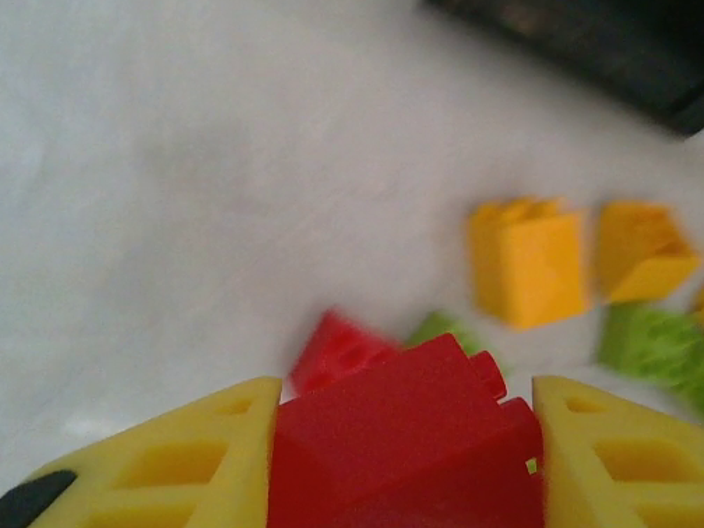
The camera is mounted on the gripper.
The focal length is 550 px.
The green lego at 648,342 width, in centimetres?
4.1 cm
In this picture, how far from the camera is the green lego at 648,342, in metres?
That's 0.228 m.
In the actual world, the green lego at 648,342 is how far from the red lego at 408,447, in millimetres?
Roughly 182 mm.
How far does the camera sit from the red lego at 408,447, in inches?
I'd estimate 3.1 in.
